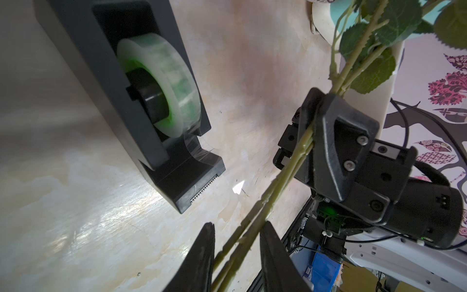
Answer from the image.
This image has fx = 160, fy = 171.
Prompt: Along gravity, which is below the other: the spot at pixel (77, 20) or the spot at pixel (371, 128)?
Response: spot at pixel (77, 20)

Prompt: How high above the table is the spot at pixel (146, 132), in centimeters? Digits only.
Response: 5.7

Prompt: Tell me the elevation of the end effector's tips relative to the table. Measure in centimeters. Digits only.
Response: 8.8

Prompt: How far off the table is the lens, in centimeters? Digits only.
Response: 13.9

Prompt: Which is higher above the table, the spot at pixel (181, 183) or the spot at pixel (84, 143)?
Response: spot at pixel (181, 183)

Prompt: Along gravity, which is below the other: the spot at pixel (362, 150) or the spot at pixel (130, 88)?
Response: spot at pixel (130, 88)

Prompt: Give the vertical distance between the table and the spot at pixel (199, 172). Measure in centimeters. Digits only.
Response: 5.4

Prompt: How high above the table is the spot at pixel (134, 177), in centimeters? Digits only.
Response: 0.0

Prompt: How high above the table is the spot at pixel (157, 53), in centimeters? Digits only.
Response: 6.4

